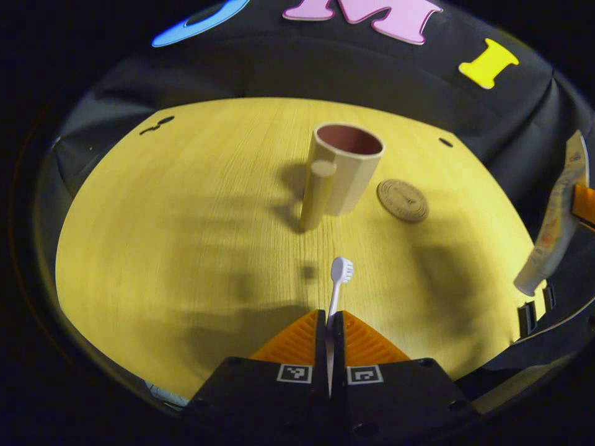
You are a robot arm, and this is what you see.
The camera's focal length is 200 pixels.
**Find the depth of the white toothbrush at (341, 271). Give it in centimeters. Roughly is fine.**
Depth: 15 centimeters.

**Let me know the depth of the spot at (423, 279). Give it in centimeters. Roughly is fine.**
It's 19 centimeters away.

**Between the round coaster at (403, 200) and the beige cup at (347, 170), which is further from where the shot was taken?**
The round coaster is further.

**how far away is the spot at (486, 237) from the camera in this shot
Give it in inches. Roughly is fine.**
Roughly 9 inches.

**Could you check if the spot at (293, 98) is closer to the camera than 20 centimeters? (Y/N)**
N

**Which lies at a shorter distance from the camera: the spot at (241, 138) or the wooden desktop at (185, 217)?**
The wooden desktop at (185, 217) sits closer.

